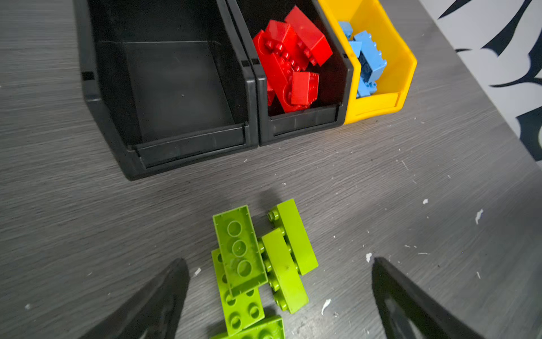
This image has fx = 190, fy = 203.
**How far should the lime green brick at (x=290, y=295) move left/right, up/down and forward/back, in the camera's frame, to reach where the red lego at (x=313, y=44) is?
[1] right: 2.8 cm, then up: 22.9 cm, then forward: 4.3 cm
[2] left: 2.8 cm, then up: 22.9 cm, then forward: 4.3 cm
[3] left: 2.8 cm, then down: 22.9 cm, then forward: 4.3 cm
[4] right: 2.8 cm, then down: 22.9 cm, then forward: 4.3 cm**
1

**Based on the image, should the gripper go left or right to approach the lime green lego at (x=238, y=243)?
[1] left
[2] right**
1

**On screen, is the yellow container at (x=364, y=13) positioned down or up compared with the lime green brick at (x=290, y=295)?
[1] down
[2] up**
2

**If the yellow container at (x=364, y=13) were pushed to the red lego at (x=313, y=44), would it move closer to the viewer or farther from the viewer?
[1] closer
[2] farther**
1

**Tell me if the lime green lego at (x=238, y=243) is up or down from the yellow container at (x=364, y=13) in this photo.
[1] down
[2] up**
1

